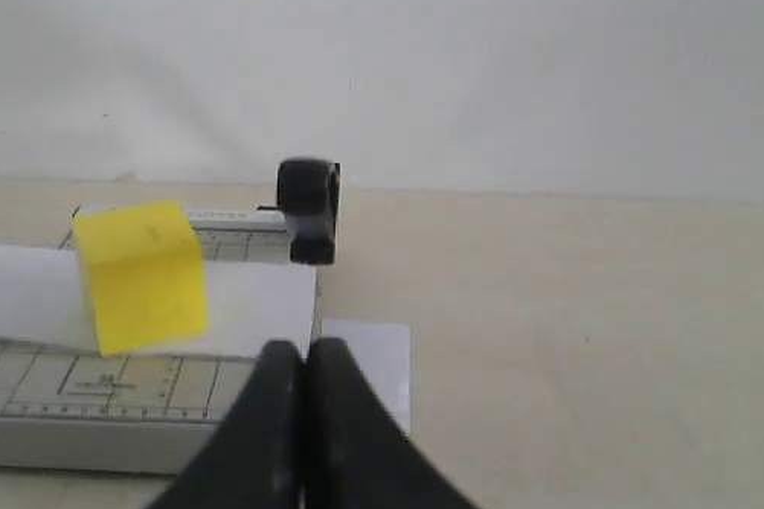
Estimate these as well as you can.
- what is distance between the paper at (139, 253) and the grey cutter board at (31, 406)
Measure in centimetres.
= 9.3
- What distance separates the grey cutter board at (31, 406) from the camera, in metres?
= 0.384
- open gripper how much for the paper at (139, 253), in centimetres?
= 6.4
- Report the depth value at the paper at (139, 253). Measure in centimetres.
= 40.0
